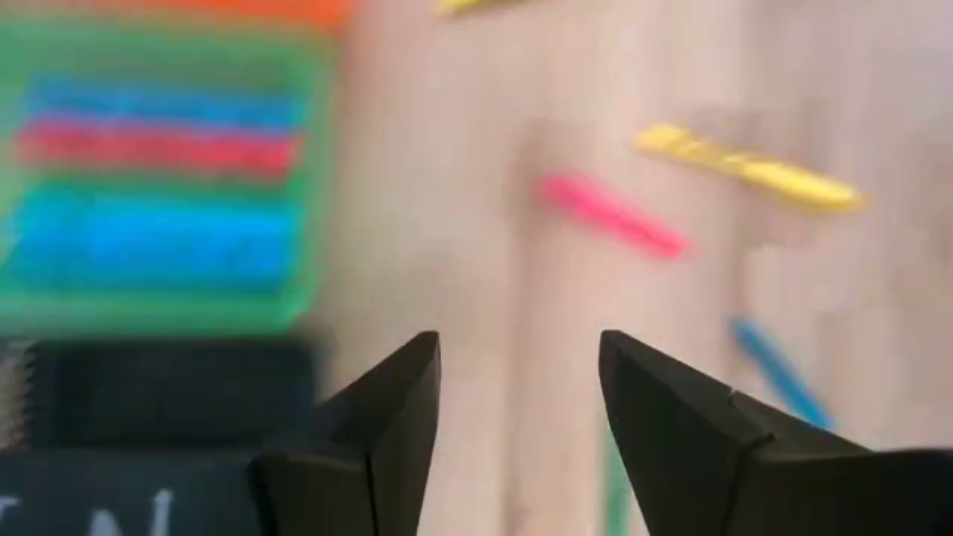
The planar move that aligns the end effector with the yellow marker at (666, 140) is 9cm to the right and 3cm up.
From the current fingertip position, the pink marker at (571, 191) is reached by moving 4cm to the right, 1cm up and 16cm forward.
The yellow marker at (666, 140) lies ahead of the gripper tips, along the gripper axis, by 18cm.
